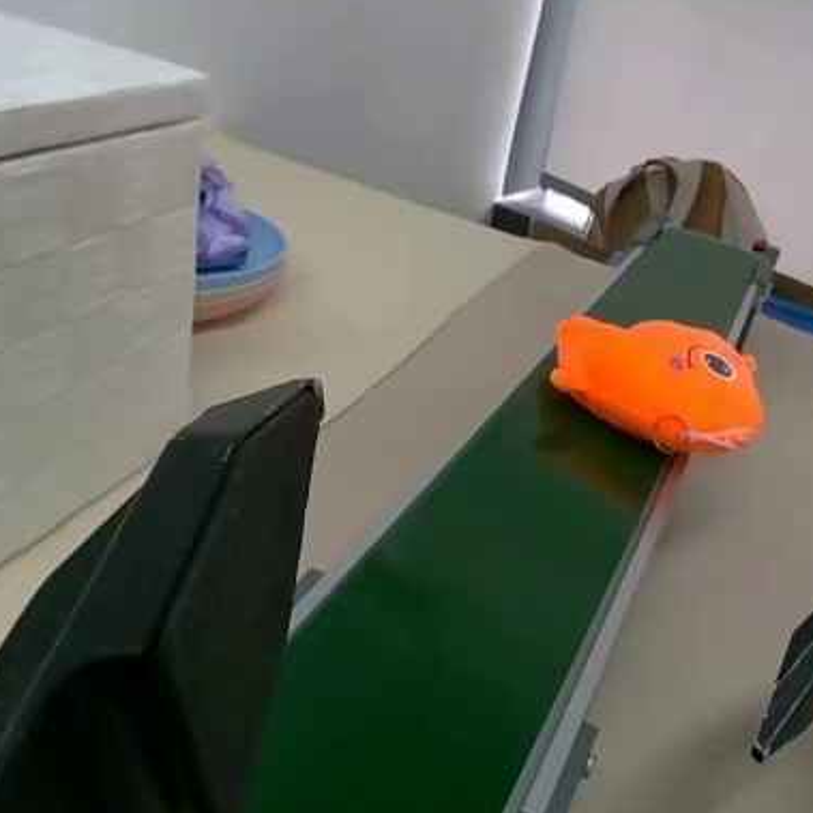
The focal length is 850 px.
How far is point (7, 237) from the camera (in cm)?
28.2
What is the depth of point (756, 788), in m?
0.319
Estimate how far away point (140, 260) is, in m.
0.349
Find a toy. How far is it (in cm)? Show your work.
Location: (670, 385)
Edge pixels: (551, 378), (757, 393)
Size in pixels = √((757 − 551)² + (393 − 378)²) = 207 px
True size ≈ 9.1 cm
Depth = focal length × true size / size in pixels = 850 × 9.1 / 207 = 37.4 cm
